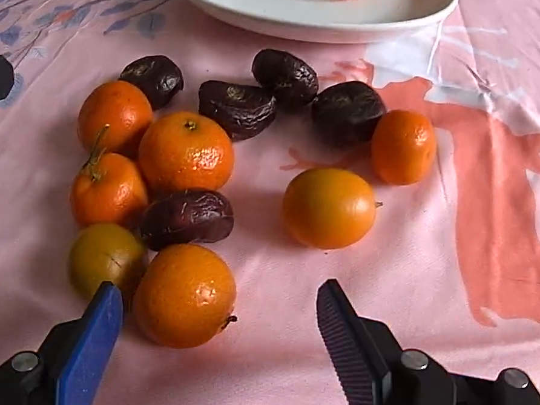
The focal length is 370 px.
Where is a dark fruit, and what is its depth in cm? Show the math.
Location: (242, 109)
Opposite edges: (199, 107), (275, 117)
Apparent size = √((275 − 199)² + (117 − 107)²) = 77 px
Actual size ≈ 4.1 cm
Distance from the camera = focal length × actual size ÷ apparent size = 370 × 4.1 ÷ 77 = 19.7 cm
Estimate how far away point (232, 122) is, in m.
0.190
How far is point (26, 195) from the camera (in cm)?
20.1
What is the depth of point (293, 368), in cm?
13.0
